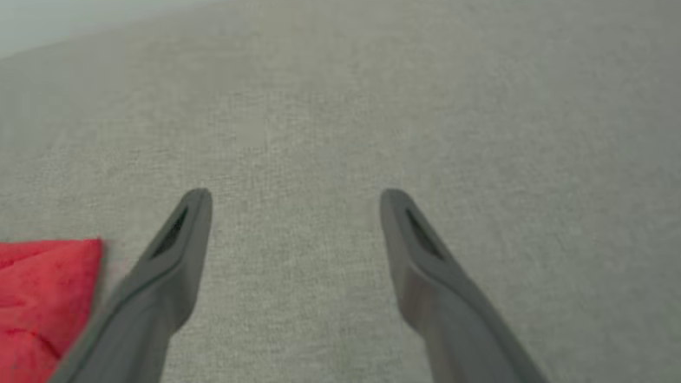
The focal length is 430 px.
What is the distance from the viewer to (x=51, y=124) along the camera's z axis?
0.993ft

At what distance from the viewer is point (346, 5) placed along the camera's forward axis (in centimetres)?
34.8

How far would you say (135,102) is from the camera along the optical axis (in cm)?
30.4

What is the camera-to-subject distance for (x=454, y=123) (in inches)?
9.91

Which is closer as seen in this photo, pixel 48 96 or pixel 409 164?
pixel 409 164

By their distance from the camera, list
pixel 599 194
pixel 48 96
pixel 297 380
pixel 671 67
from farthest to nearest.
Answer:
pixel 48 96
pixel 671 67
pixel 599 194
pixel 297 380

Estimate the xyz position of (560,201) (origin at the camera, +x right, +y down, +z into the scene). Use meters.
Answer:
(0.106, 0.005, 0.218)

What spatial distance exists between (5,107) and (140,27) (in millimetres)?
145

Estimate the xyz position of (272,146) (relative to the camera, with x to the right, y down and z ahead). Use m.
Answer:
(-0.042, -0.028, 0.255)

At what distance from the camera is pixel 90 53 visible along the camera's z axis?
1.227 ft

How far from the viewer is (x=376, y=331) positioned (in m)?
0.191

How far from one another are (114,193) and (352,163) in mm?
148

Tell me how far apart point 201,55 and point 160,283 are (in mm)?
300

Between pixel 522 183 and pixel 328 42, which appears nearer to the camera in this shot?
pixel 522 183

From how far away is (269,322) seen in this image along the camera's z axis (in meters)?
0.196

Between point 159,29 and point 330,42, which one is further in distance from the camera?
point 159,29

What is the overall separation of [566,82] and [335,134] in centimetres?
14.0

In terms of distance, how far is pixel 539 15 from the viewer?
30.6 centimetres

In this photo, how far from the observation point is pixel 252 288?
8.08 inches

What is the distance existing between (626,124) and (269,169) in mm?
196

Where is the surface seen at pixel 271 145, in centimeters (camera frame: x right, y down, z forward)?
(-4.3, -2.9, 25.6)

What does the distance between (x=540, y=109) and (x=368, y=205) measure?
116 mm

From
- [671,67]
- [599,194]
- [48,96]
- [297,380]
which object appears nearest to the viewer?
[297,380]
